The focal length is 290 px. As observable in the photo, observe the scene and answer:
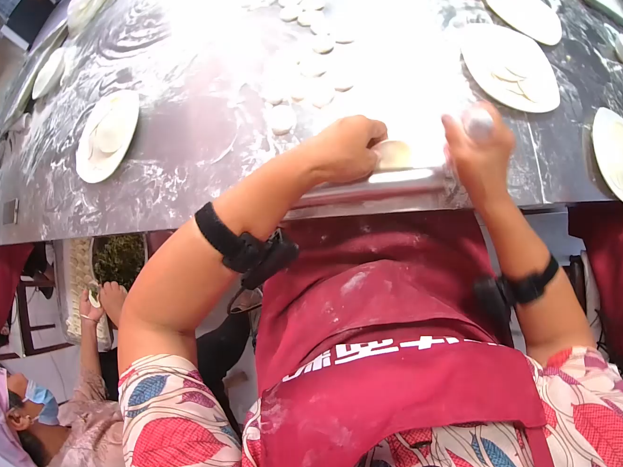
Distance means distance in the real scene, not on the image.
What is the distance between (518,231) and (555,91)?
29.2 centimetres

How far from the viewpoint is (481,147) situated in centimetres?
24.1

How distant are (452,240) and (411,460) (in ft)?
1.050

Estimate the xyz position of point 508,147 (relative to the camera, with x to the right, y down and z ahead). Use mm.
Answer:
(196, -88, 231)

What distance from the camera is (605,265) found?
1.201 feet

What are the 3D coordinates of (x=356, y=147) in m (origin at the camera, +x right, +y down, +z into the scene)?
(0.041, -0.082, 0.265)

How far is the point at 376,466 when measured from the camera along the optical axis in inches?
5.62

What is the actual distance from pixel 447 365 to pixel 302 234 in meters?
0.281

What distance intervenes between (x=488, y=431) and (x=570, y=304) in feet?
0.646

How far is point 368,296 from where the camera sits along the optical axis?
333 millimetres

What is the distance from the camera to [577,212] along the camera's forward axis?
0.469m

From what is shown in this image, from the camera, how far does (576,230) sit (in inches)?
18.98

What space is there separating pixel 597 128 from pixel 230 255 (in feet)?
1.977

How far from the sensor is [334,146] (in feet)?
0.827

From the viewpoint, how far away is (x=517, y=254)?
254 mm

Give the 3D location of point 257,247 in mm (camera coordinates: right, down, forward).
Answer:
(-49, 12, 256)

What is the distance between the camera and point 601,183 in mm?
293

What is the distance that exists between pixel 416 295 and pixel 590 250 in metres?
0.506
